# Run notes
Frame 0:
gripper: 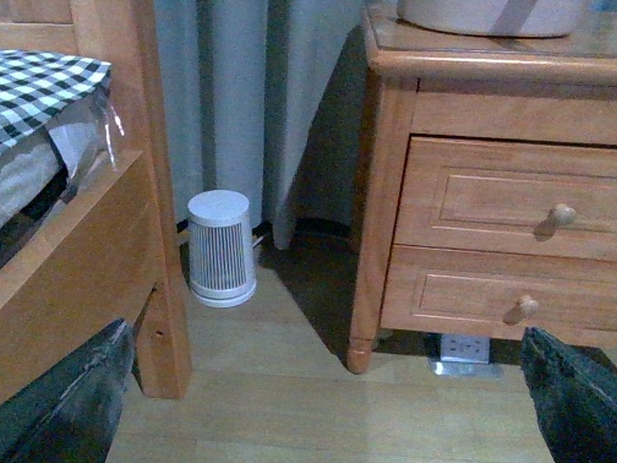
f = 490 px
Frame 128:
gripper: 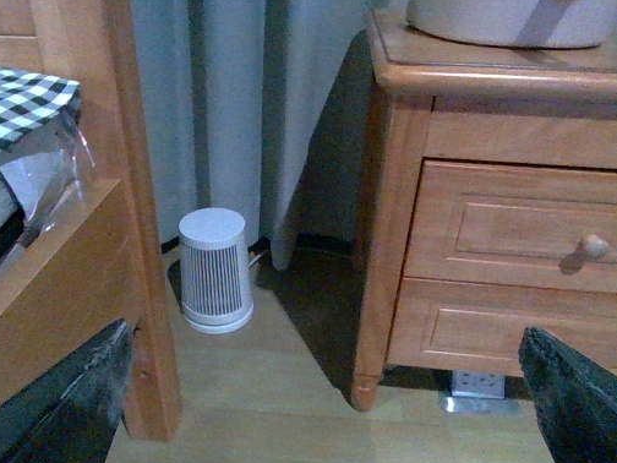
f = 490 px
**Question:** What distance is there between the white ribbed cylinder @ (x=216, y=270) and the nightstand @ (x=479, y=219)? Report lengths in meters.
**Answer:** ~0.455 m

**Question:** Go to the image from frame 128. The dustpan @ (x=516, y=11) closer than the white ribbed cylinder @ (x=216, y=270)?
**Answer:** Yes

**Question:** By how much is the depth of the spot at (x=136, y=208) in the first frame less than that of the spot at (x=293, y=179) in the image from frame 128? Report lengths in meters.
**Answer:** 0.369 m

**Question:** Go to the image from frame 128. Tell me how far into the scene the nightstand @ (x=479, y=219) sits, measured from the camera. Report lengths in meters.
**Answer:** ~0.501 m

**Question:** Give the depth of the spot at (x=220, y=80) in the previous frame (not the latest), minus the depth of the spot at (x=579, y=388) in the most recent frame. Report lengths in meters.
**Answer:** 0.758 m

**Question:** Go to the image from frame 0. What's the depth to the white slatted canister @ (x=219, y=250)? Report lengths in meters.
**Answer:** ~0.865 m

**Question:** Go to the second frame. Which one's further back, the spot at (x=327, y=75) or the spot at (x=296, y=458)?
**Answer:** The spot at (x=327, y=75)

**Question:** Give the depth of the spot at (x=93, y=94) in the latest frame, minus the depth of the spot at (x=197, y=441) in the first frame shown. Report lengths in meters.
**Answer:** -0.280 m

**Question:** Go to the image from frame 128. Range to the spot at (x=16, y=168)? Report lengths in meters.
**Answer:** ~0.325 m

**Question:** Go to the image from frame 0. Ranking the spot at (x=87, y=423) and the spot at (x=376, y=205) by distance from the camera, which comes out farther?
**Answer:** The spot at (x=376, y=205)

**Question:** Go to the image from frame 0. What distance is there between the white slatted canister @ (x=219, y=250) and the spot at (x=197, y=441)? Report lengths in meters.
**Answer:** ~0.325 m

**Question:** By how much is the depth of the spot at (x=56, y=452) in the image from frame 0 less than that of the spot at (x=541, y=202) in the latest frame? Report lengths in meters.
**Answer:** 0.414 m

